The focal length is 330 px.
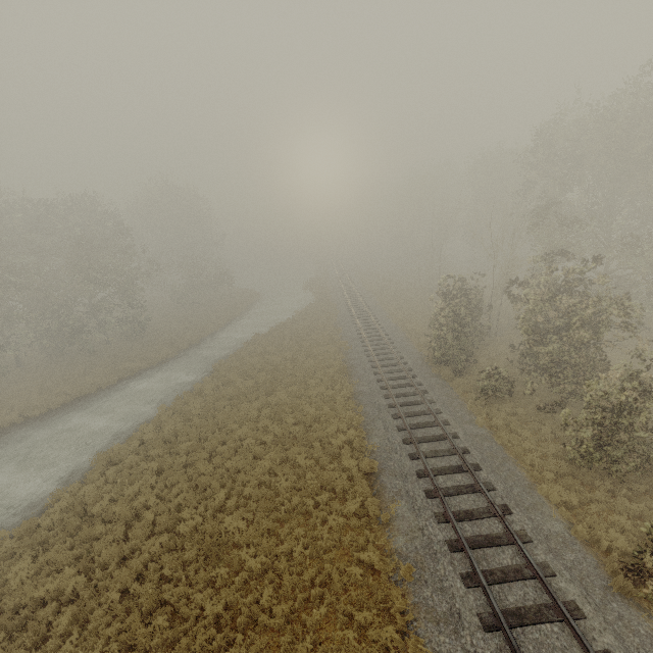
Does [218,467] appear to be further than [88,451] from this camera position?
No

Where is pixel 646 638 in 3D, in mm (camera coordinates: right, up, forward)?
(7397, -7209, 7551)

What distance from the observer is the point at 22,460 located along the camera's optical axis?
17734mm

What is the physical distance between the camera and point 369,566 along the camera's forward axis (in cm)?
1020

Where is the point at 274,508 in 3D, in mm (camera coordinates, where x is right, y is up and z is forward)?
(-2013, -7116, 12758)

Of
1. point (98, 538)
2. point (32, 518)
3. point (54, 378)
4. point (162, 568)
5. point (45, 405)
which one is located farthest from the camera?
point (54, 378)

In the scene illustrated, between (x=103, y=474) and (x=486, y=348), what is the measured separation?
81.4 feet

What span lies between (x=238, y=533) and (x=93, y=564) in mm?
4830

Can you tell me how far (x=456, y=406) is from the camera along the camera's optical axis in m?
17.1

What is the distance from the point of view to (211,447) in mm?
16203

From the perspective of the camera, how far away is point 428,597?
8805 millimetres

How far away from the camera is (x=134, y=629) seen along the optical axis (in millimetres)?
8883

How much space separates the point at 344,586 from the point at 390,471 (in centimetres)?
448

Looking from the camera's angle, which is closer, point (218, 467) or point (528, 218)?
point (218, 467)

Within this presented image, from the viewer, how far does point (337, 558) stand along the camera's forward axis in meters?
10.6

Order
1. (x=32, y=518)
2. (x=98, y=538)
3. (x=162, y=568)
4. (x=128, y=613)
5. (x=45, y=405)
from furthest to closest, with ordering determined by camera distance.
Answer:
(x=45, y=405) → (x=32, y=518) → (x=98, y=538) → (x=162, y=568) → (x=128, y=613)

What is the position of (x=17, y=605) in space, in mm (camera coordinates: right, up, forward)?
(-9542, -8627, 10094)

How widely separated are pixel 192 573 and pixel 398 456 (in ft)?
27.7

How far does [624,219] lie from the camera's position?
25.5 meters

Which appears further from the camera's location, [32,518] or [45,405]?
[45,405]

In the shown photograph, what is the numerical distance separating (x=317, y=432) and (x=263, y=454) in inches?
110
